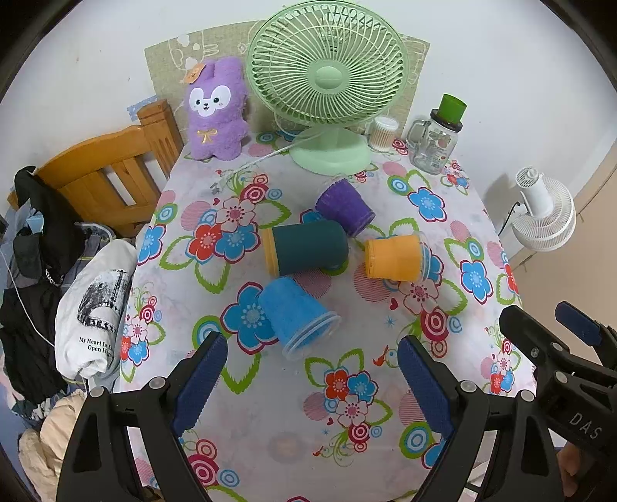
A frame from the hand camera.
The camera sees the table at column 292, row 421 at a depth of 25.0 centimeters.
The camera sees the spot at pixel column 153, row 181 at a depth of 56.5 centimeters.
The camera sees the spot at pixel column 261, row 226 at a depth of 37.5 centimeters.
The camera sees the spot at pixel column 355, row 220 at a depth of 33.0 centimeters.
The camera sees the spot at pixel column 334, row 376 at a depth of 27.8 centimeters.
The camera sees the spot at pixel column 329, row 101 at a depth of 26.3 centimeters.
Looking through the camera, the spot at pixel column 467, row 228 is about 40.0 centimeters away.
